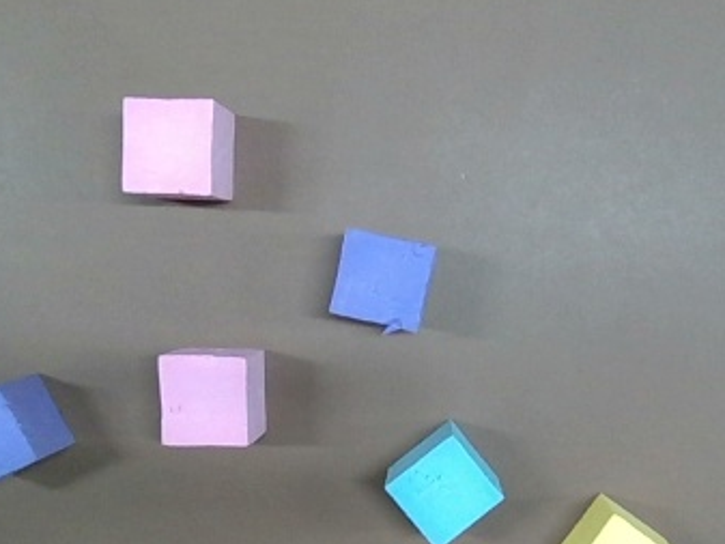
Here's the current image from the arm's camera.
distance camera the spot at column 61, row 517
approx. 648 millimetres
How far off is the spot at column 61, row 517 from the spot at column 594, row 46?
approx. 532 millimetres
How far is the spot at column 358, row 385 from me, looking through this camera?
approx. 624 millimetres
Distance of the spot at column 446, row 411 relative to the spot at column 358, row 385?
approx. 69 millimetres
